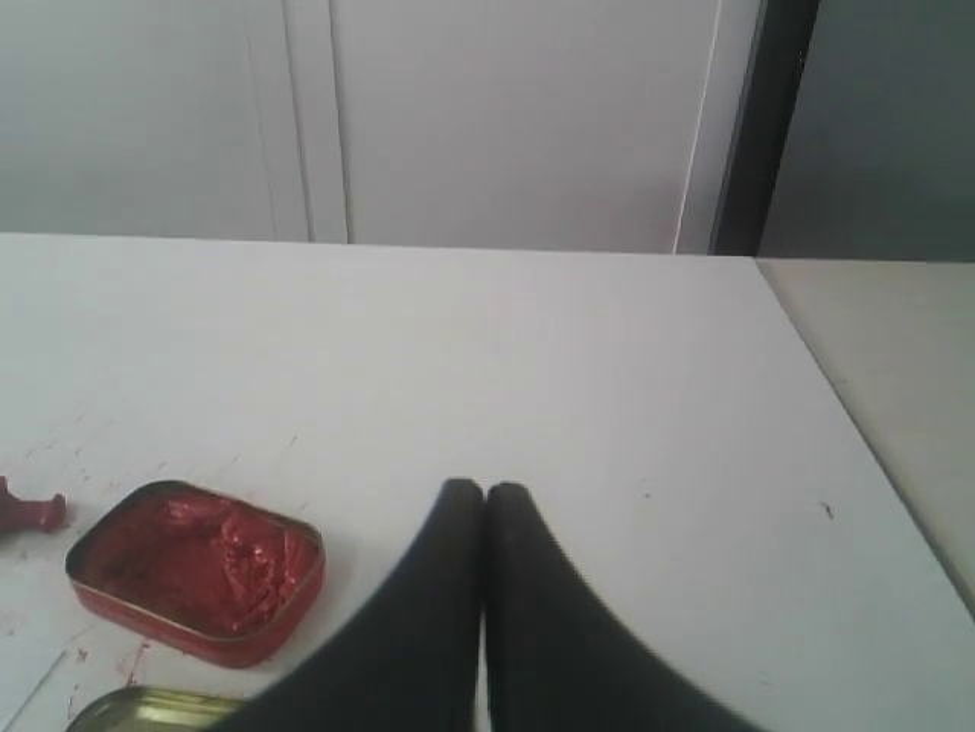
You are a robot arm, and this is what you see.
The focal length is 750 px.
To grasp the red tin, the gripper must open about 0.09 m.
Physically, the red tin is about 0.13 m in length.
Along the camera's viewing axis, the red tin is 0.42 m out.
